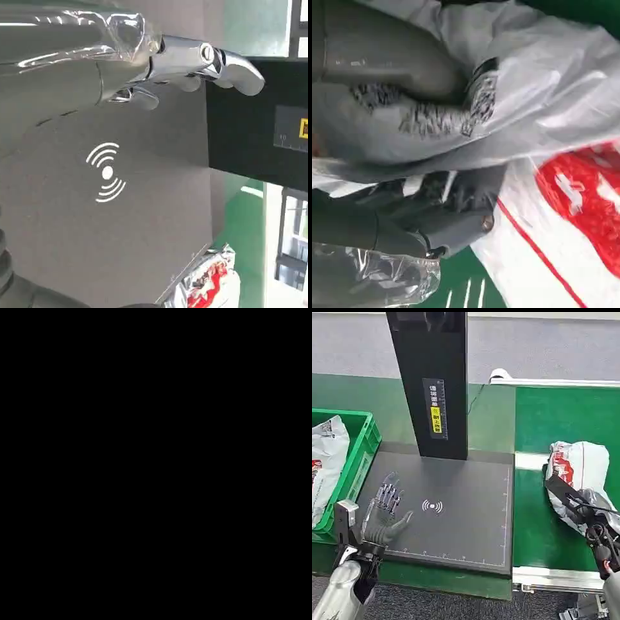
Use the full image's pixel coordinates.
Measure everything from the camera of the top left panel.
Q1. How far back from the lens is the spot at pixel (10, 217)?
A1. 18.1 cm.

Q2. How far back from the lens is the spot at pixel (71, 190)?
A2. 21.7 cm.

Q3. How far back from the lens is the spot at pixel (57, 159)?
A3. 20.3 cm.

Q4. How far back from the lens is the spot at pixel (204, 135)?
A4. 36.2 cm.

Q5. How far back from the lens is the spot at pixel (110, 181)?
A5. 24.8 cm.

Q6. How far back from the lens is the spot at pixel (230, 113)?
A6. 32.0 cm.

